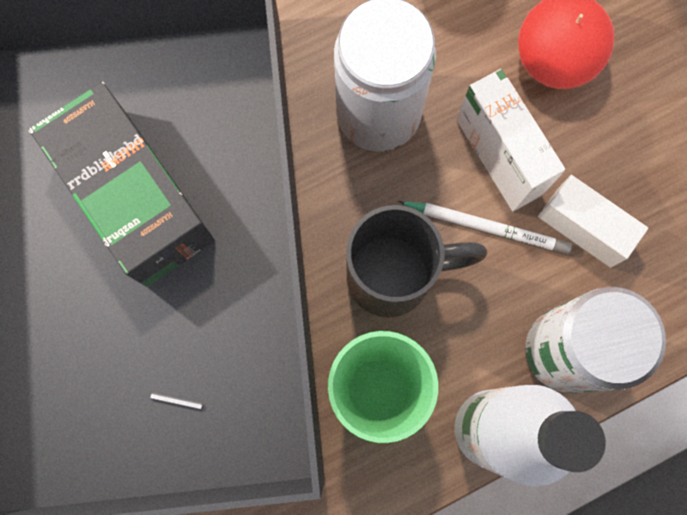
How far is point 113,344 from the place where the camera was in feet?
2.112

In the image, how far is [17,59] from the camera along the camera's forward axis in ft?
2.253

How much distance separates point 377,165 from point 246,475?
26.6cm

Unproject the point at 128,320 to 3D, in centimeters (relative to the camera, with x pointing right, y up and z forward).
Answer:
(-16.9, -5.0, 64.7)

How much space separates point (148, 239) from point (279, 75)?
0.490 ft

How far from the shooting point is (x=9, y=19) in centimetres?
63.7

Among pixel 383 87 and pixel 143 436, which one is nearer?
pixel 383 87

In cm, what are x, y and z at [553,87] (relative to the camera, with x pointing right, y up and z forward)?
(17.5, 14.1, 68.3)

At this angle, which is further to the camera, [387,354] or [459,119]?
[459,119]

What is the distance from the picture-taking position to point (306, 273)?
2.153 ft

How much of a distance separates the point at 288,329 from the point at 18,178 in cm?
25.3

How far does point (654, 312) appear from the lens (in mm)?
529

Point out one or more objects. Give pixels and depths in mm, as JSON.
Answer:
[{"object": "cup", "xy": [383, 386], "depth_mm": 636}]

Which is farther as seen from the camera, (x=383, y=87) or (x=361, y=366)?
(x=361, y=366)

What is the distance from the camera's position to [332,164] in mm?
672

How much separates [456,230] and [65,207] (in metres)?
0.316

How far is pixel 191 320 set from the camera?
64.7 cm

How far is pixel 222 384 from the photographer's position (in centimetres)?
63.8
